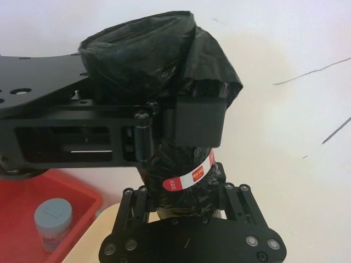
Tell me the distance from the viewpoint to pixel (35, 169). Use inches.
2.8 inches
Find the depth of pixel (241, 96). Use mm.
236 millimetres
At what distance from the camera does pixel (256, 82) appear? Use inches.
8.7 inches
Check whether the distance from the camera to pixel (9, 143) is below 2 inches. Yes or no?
no
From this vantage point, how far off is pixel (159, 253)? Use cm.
9.8 centimetres
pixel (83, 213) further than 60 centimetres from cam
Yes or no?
no
